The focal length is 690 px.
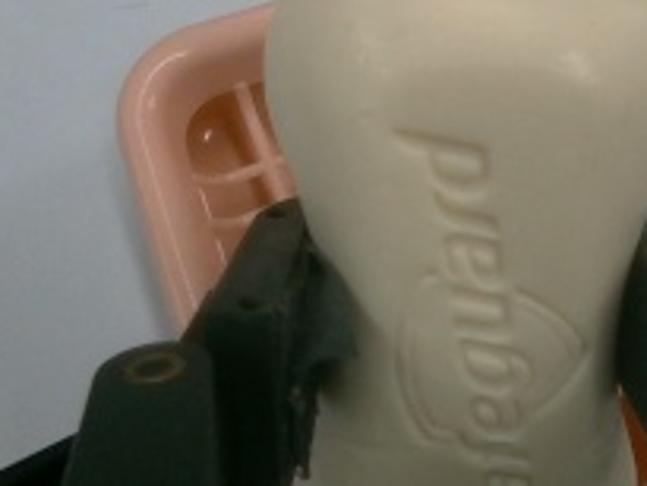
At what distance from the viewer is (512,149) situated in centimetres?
7.4

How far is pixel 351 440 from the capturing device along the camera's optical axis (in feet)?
0.283

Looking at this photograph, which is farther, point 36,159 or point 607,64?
point 36,159

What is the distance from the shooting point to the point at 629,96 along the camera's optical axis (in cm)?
7.3

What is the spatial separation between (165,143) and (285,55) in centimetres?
5.6

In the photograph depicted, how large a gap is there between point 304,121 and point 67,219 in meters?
0.096

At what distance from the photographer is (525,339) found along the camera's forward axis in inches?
3.10

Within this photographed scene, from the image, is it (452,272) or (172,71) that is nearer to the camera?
(452,272)

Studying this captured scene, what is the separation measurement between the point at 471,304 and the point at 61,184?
115mm

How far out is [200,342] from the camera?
7.5 centimetres

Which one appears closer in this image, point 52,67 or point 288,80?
point 288,80

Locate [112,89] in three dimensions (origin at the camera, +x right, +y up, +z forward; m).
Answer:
(-0.050, 0.037, 0.169)

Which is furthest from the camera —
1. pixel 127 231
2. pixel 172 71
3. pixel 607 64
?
pixel 127 231

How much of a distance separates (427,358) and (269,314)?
0.020 meters

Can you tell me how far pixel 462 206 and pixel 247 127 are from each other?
3.17 inches

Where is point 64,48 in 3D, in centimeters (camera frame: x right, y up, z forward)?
(-6.3, 4.8, 17.3)

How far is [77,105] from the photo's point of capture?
168mm

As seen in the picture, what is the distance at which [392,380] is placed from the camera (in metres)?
0.082

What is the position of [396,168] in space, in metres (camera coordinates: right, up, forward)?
(0.008, 0.008, 0.077)

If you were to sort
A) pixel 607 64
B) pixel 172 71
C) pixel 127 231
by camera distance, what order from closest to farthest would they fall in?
pixel 607 64 → pixel 172 71 → pixel 127 231

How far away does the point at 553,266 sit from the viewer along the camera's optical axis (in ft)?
0.255

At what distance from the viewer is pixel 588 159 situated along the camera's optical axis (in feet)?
0.244
